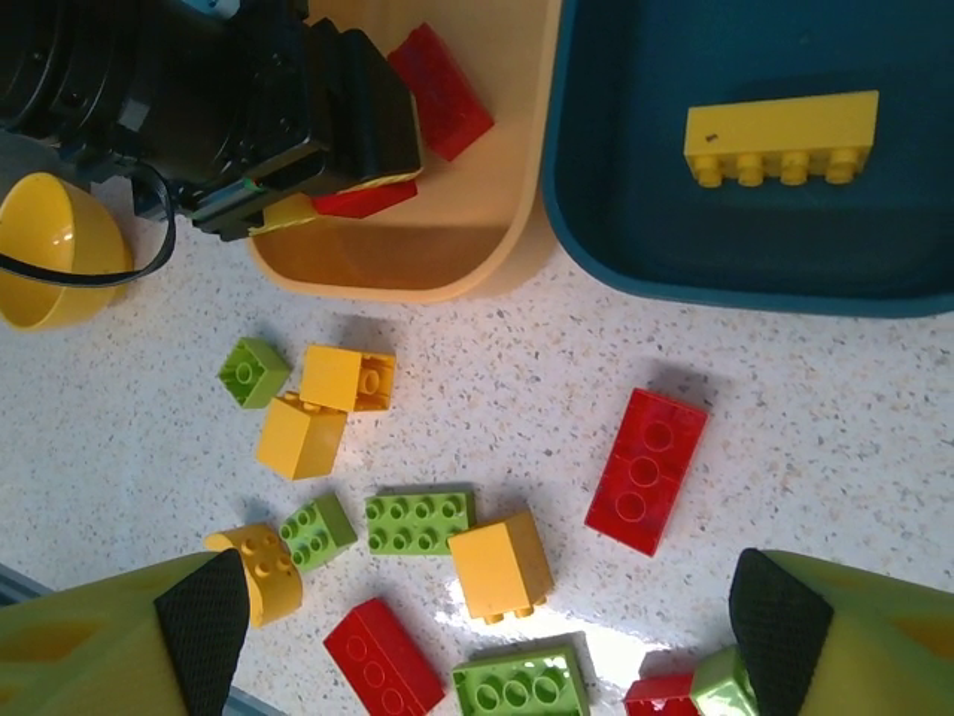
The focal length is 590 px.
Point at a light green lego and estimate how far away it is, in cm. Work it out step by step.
Pixel: (316, 533)
Endpoints: (287, 548), (347, 517)
Size in pixels = sqrt((347 - 287)^2 + (548 - 517)^2) = 68 px
Real size ≈ 3.8 cm
Distance from the camera = focal length * real size / size in pixels = 590 * 3.8 / 68 = 33.0 cm
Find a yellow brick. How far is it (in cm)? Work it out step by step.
Pixel: (796, 137)
Endpoints: (780, 100), (783, 182)
Size in pixels = sqrt((783 - 780)^2 + (182 - 100)^2) = 82 px
Real size ≈ 3.1 cm
Distance from the camera = focal length * real size / size in pixels = 590 * 3.1 / 82 = 22.3 cm
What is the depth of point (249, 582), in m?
0.331
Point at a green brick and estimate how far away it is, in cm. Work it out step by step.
Pixel: (406, 522)
Endpoints: (419, 494), (422, 553)
Size in pixels = sqrt((422 - 419)^2 + (553 - 494)^2) = 59 px
Real size ≈ 3.0 cm
Distance from the camera = focal length * real size / size in pixels = 590 * 3.0 / 59 = 30.0 cm
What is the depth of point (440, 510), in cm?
29.6
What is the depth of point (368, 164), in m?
0.219
